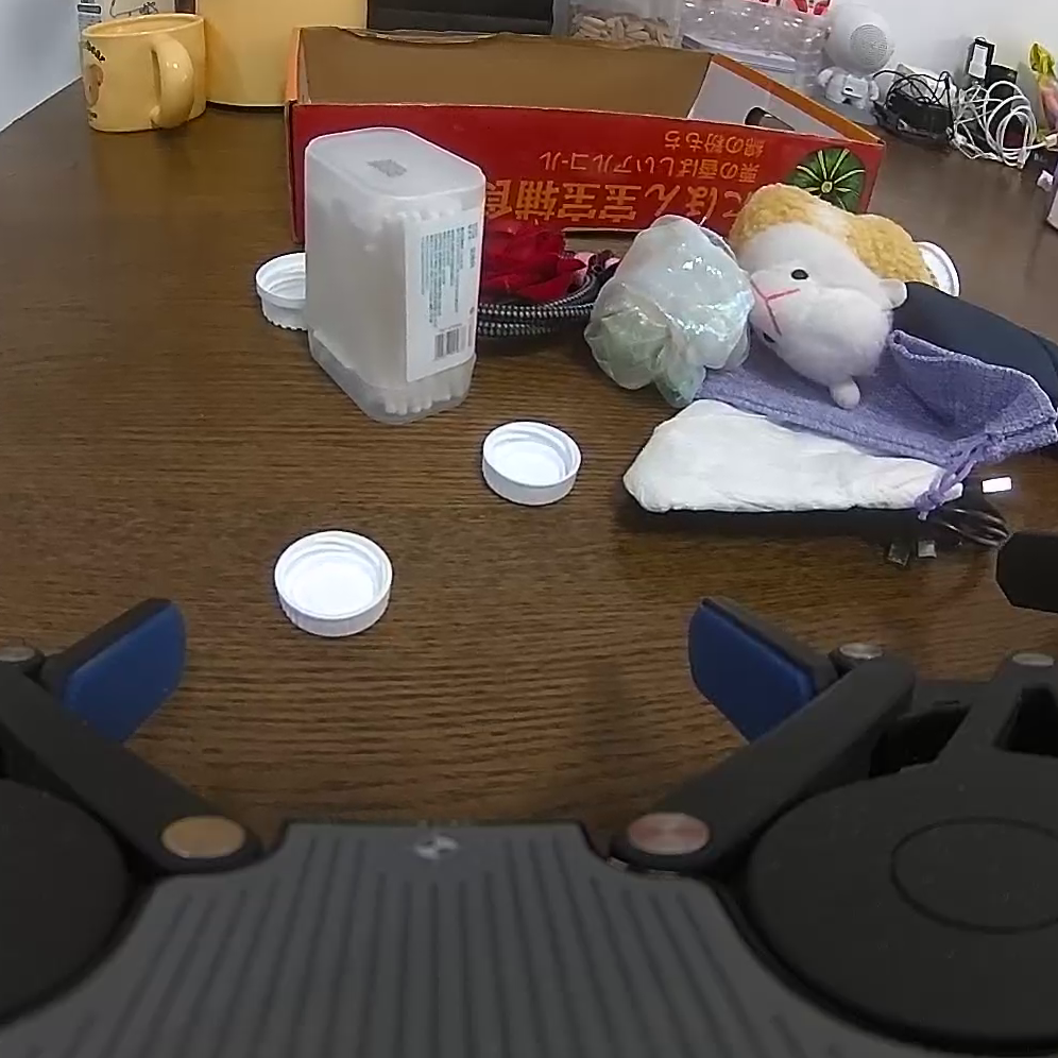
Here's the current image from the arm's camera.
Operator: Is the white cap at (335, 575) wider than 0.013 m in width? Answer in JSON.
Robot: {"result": true}
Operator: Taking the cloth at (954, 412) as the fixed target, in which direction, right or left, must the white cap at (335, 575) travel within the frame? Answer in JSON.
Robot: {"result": "right"}
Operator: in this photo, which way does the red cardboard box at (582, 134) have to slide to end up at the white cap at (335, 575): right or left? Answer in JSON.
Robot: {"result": "left"}
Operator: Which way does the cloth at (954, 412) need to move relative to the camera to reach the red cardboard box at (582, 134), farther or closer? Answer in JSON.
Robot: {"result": "farther"}
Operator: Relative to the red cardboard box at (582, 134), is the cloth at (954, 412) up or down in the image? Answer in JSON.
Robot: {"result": "down"}
